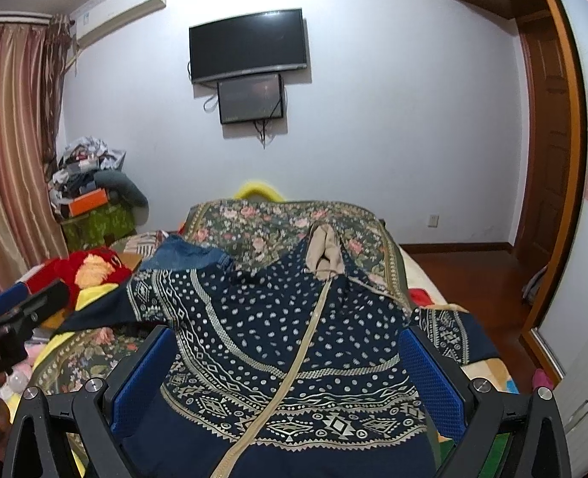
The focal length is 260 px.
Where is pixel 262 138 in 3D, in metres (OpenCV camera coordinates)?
(-0.192, -0.620, 1.527)

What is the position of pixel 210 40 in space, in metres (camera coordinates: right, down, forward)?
(-0.493, -1.218, 1.208)

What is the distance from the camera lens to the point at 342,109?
1431 mm

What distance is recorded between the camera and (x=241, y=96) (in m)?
1.36

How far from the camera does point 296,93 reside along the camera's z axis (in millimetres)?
1405

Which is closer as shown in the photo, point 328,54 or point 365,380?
point 365,380

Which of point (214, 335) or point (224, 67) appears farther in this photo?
point (224, 67)

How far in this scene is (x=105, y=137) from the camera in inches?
59.14

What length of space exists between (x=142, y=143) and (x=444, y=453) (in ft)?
6.71

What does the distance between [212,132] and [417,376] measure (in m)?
1.70

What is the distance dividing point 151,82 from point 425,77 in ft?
5.86

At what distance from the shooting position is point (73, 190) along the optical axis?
1.24 m

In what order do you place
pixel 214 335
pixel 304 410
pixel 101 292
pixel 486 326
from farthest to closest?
1. pixel 486 326
2. pixel 101 292
3. pixel 214 335
4. pixel 304 410

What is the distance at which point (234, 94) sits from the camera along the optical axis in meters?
1.35

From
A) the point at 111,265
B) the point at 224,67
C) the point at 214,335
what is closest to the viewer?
the point at 214,335

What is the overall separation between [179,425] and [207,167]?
1.61m

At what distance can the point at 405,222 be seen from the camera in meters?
1.71

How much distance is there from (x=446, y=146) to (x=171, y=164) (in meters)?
1.85

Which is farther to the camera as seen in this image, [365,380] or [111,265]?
[111,265]

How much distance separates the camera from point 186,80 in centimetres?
136.9

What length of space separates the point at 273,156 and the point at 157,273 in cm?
122.2

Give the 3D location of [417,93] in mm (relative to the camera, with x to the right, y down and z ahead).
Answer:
(782, -928, 1347)

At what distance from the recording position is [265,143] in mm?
1540
